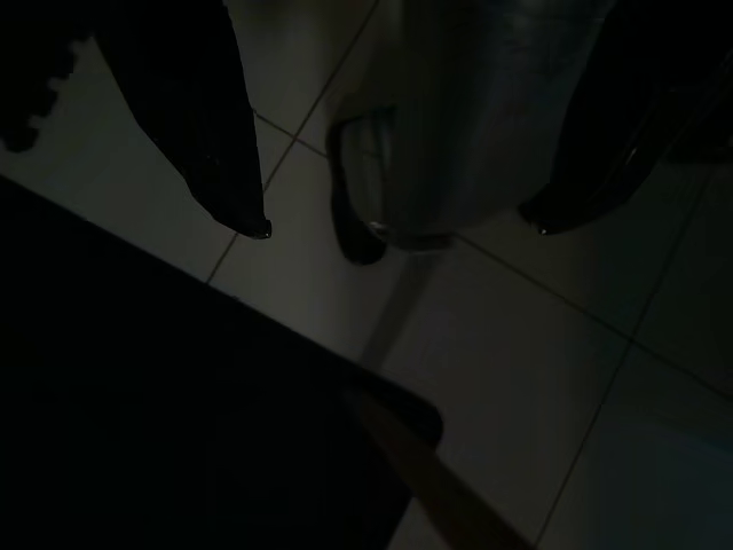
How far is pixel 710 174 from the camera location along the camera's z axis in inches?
27.63

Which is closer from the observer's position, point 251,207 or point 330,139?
point 251,207

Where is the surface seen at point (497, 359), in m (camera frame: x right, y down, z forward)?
(0.188, 0.108, 0.645)

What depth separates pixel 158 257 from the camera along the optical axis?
578mm

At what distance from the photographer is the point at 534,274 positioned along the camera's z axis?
0.658m

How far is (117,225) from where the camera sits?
1.895 ft

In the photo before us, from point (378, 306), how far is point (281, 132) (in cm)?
27.2

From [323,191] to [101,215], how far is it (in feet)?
0.938

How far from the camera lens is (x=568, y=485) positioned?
0.641 m

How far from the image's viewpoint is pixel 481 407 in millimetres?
639

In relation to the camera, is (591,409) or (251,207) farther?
(591,409)

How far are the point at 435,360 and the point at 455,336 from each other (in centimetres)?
4.4

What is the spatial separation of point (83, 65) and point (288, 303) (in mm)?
404

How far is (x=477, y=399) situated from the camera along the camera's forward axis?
639 mm

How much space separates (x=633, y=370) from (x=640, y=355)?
2.5 centimetres

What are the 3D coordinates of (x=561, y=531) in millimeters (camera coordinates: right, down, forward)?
(276, 349, 632)

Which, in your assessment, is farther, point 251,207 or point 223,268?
point 223,268

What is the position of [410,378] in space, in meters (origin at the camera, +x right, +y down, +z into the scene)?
(0.061, 0.131, 0.625)

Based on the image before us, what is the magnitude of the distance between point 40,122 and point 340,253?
16.35 inches

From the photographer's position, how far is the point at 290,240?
0.612 m

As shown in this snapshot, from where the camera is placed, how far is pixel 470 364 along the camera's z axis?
2.098 feet
